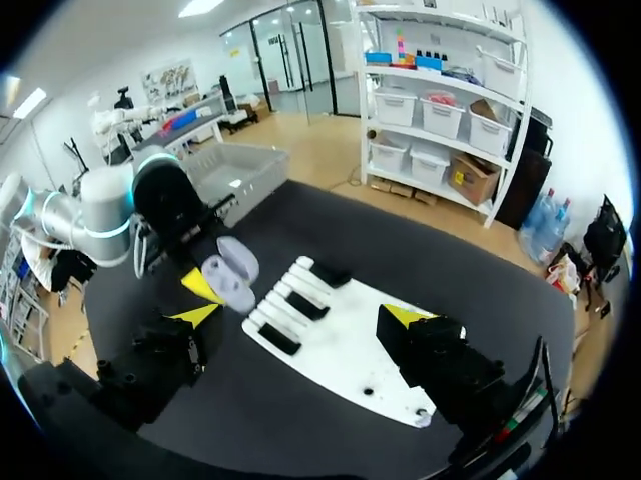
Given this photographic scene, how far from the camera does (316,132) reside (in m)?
2.716

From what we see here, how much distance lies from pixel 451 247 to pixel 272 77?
4477mm

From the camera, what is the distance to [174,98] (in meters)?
2.958

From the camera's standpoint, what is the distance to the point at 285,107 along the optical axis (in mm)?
3706

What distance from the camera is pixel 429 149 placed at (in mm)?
1321

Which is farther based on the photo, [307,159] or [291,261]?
[307,159]

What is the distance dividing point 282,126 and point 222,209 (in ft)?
10.988

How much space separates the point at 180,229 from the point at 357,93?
365.2 centimetres

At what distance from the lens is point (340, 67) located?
102.96 inches

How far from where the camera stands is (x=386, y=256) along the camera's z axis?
34.4cm

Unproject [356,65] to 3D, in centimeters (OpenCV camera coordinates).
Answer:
(74.6, -262.1, 246.7)

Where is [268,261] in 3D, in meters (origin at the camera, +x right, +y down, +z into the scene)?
(-0.069, 0.050, 0.368)

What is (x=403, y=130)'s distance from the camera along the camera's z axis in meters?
1.213

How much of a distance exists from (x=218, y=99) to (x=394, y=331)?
4518mm

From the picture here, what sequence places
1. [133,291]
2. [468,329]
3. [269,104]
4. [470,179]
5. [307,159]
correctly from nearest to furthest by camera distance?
[468,329] < [133,291] < [470,179] < [307,159] < [269,104]

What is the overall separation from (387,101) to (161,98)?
4.141m

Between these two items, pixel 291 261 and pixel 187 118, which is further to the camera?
pixel 187 118

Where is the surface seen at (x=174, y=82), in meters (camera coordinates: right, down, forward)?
(-2.630, -2.987, 2.742)

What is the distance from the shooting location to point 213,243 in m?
0.198

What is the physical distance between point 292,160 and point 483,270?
2164mm

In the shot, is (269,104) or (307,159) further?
(269,104)

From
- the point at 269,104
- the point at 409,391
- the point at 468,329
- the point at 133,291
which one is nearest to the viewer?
the point at 409,391

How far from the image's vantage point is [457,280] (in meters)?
0.285
